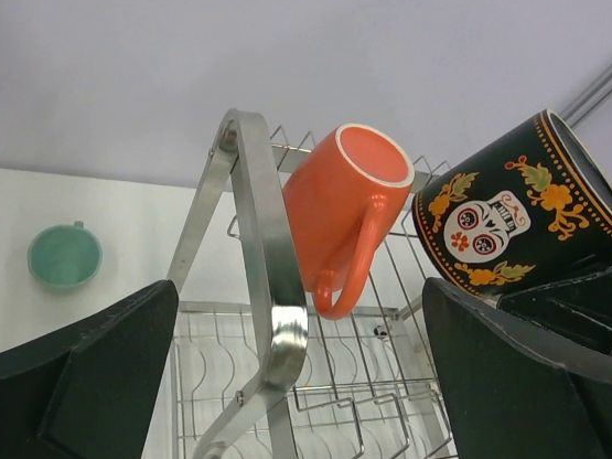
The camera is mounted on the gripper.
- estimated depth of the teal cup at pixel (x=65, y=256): 58.4 centimetres
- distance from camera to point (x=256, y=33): 58.5 centimetres
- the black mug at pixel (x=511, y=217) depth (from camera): 27.9 centimetres
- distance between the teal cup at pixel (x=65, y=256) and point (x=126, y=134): 20.7 centimetres
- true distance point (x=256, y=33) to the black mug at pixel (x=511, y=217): 44.7 centimetres
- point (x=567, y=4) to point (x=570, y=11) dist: 1.7 centimetres
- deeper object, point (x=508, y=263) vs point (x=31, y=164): point (x=31, y=164)
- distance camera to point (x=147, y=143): 68.4 centimetres
